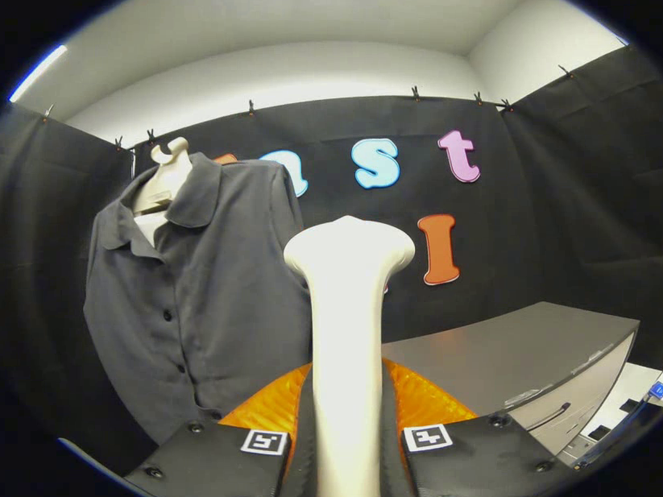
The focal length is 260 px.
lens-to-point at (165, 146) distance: 109.2 cm
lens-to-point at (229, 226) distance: 36.3 cm
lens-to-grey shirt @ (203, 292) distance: 34.5 cm
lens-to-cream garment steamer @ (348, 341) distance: 11.7 cm
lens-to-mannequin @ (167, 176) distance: 39.7 cm
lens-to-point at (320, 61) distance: 150.1 cm
